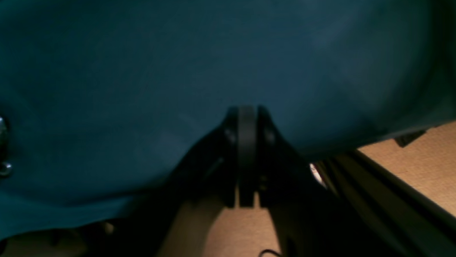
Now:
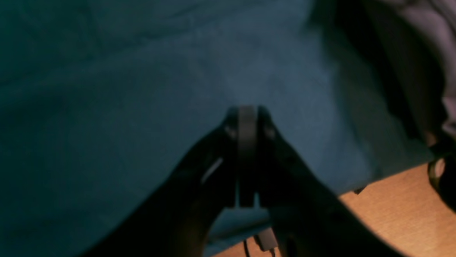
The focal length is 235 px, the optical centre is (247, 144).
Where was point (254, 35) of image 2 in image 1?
out of view
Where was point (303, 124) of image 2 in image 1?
[389, 28]
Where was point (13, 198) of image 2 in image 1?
[44, 107]
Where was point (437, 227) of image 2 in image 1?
out of view
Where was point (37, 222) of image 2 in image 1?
[71, 135]
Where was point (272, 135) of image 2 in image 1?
on the gripper
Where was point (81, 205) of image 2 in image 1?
[112, 120]
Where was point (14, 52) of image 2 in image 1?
out of view
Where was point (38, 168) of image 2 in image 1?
[64, 75]
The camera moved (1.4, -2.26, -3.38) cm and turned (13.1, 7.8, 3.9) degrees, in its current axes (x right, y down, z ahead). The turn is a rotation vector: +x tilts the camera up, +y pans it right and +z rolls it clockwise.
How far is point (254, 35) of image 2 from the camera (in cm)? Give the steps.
Match in image 1: out of view, so can't triangulate
Depth by eye ≈ 19.0 cm
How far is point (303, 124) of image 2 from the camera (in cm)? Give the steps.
Match in image 1: (389, 28)
Lens distortion: small
With the camera's turn undone = (389, 28) rotated by (-13.1, -7.8, -3.9) degrees = (334, 87)
Parallax in y = 87 - 124 = -37 px
Pixels from centre = 87 - 144 = -57 px
Depth = (focal length × move down - pixels from centre × move ahead) / parallax = (235 × (-2.26) - (-57) × (-3.38)) / (-37) = (-531.1 - 192.66) / (-37) = -723.76 / (-37) = 19.6 cm
